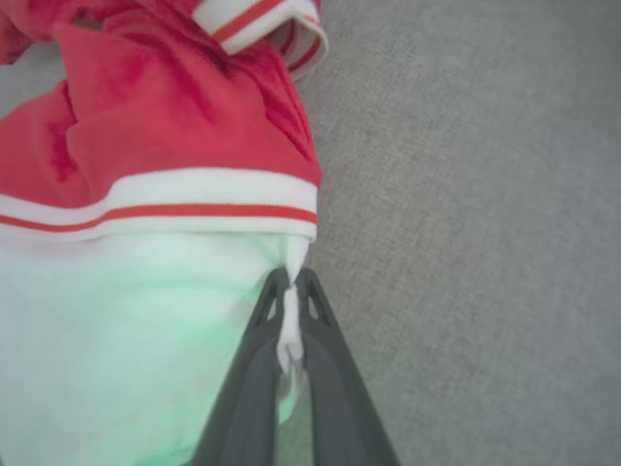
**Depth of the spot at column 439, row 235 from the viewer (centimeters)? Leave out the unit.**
15.1

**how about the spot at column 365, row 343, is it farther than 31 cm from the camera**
no

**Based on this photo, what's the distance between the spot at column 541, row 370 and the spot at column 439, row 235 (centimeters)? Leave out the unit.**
7.4

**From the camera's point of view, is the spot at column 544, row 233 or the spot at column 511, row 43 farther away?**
spot at column 511, row 43

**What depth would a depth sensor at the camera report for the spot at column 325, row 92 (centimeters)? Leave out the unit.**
16.7

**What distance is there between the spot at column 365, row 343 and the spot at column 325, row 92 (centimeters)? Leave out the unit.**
12.6

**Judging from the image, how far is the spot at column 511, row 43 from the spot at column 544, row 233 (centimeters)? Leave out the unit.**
12.1

